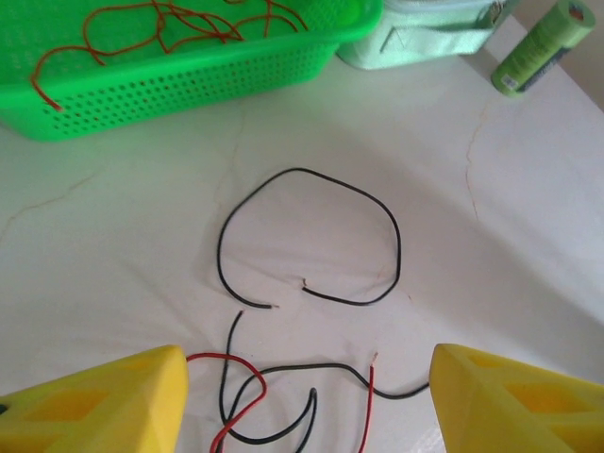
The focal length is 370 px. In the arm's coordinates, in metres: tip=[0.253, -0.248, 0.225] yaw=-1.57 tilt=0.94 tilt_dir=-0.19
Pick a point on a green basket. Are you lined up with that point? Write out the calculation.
Green basket: at (143, 84)
Going straight down, the gripper lands at: (237, 396)
Gap right in the picture ~ -0.092 m
Gap up in the picture ~ 0.207 m
Picture right, in the arm's axes = (cos(yaw), sin(yaw)) = (cos(-1.57), sin(-1.57)) = (0.001, -1.000)
Picture up, in the arm's axes = (-sin(yaw), cos(yaw)) = (1.000, 0.001)
Move = gap right * picture right + gap up * picture up = -0.092 * (0.001, -1.000) + 0.207 * (1.000, 0.001) = (0.207, 0.092) m
New position = tip + move = (0.253, -0.248) + (0.207, 0.092) = (0.460, -0.156) m
Length of the move = sqrt(0.207**2 + 0.092**2) = 0.227 m
Lined up (within 0.02 m)? 0.227 >= 0.02, so no
